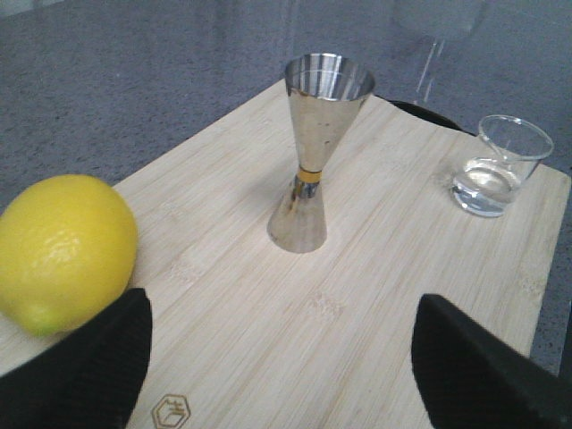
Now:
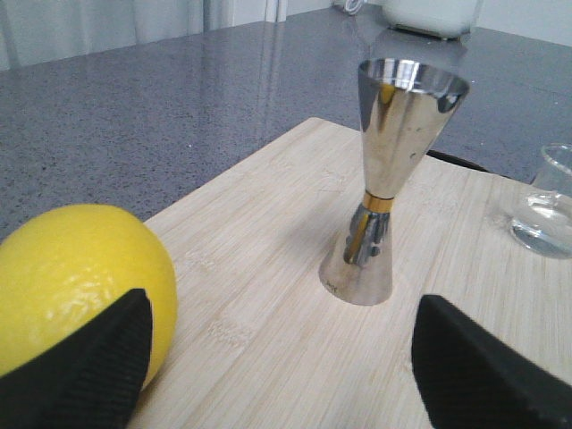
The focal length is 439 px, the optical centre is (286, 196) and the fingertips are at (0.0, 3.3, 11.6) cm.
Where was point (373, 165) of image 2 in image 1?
[300, 147]
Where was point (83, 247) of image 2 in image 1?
[60, 214]
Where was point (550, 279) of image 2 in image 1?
[468, 235]
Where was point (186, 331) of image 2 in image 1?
[152, 267]
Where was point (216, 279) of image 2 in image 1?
[183, 227]
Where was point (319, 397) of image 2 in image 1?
[242, 320]
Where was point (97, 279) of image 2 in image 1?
[67, 240]
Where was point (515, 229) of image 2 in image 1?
[454, 189]
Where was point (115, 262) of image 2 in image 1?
[81, 227]
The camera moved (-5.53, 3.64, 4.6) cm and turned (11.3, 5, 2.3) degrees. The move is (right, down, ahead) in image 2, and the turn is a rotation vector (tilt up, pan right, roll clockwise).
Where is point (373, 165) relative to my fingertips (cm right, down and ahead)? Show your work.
In image 1: (300, 147)
Lens distortion: small
Without the rotation = (300, 147) rotated by (-11.3, -5, -2.3) degrees = (261, 234)
Disparity in x = 261 − 373 = -112 px
Pixels from centre = 261 − 286 = -25 px
Depth = (focal length × move right − pixels from centre × move ahead) / disparity = (439 × (-5.53) − (-25) × 4.6) / (-112) = (-2427.67 − (-115)) / (-112) = -2312.67 / (-112) = 20.6 cm
Right of the camera = (x − centre x) × depth / focal length = (373 − 286) × 20.6 / 439 = 4.1 cm
Down from the camera = (y − centre y) × depth / focal length = (165 − 196) × 20.6 / 439 = -1.5 cm
From the fingertips = (right, down, depth) − fingertips = (4.1, -1.5, 20.6) − (0.0, 3.3, 11.6) = (4.1, -4.8, 9.0) cm
Between the fingers? no
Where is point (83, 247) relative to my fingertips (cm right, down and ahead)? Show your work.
In image 1: (60, 214)
Lens distortion: small
Without the rotation = (60, 214) rotated by (-11.3, -5, -2.3) degrees = (4, 317)
Disparity in x = 4 − 83 = -79 px
Pixels from centre = 4 − 286 = -282 px
Depth = (focal length × move right − pixels from centre × move ahead) / disparity = (439 × (-5.53) − (-282) × 4.6) / (-79) = (-2427.67 − (-1297.2)) / (-79) = -1130.47 / (-79) = 14.3 cm
Right of the camera = (x − centre x) × depth / focal length = (83 − 286) × 14.3 / 439 = -6.6 cm
Down from the camera = (y − centre y) × depth / focal length = (247 − 196) × 14.3 / 439 = 1.7 cm
From the fingertips = (right, down, depth) − fingertips = (-6.6, 1.7, 14.3) − (0.0, 3.3, 11.6) = (-6.6, -1.6, 2.7) cm
Between the fingers? no
